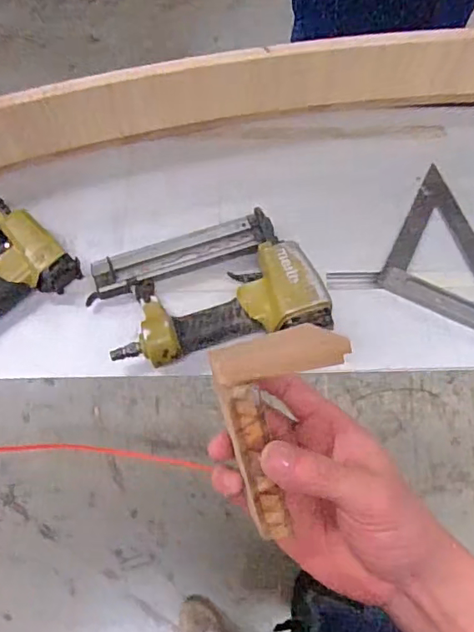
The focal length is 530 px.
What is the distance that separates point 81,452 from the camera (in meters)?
1.337

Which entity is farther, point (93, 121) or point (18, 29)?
point (18, 29)

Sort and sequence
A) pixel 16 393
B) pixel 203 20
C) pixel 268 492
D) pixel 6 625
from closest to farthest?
pixel 268 492 → pixel 6 625 → pixel 16 393 → pixel 203 20

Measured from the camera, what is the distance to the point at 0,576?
1229 millimetres

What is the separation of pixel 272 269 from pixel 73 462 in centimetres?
98.9

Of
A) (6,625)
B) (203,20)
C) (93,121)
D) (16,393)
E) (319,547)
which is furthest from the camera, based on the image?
(203,20)

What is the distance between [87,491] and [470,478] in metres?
0.979

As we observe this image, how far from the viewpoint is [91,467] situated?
1330mm

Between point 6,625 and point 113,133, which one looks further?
point 6,625

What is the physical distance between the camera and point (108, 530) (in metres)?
1.291

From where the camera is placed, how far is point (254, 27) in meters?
2.089

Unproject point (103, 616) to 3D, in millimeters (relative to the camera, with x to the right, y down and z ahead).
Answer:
(-318, 718, 1237)

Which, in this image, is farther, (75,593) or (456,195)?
(75,593)

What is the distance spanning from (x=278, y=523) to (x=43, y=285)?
0.424m

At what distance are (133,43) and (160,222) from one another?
177.3 cm

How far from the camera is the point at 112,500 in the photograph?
131.2 cm

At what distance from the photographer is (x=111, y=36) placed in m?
2.096

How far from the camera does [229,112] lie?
70.1cm

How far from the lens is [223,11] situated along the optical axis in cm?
206.9

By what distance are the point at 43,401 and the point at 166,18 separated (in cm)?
156.1

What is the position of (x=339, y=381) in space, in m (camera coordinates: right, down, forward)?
(0.283, 0.181, 1.453)

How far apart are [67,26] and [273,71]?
1780 mm

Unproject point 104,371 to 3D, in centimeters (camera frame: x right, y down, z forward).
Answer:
(-14.2, 6.0, 56.3)
